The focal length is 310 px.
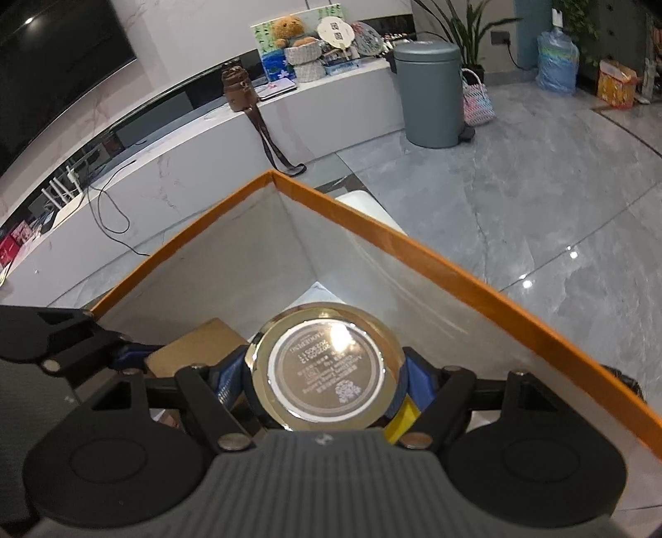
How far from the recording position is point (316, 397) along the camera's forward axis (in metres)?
0.106

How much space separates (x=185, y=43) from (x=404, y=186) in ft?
3.415

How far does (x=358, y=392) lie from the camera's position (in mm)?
109

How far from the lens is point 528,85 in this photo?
1.346 metres

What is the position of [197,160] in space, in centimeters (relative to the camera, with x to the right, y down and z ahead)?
(-48.5, -44.1, 103.3)

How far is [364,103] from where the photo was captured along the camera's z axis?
1076 millimetres

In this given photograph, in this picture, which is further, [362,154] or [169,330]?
[362,154]

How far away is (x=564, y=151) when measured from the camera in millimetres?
923

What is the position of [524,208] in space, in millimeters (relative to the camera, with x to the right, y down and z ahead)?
(604, -214, 801)

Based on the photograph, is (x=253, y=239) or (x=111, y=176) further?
(x=111, y=176)

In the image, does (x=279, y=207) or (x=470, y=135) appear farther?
(x=470, y=135)

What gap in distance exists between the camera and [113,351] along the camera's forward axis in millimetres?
139

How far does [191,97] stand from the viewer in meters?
1.100

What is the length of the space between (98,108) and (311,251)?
4.542 feet

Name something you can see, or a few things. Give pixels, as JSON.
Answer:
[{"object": "orange box", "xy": [455, 265]}]

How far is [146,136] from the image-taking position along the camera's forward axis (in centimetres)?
115.1

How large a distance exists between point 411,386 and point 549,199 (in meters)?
1.015

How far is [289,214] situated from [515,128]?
136.4 cm
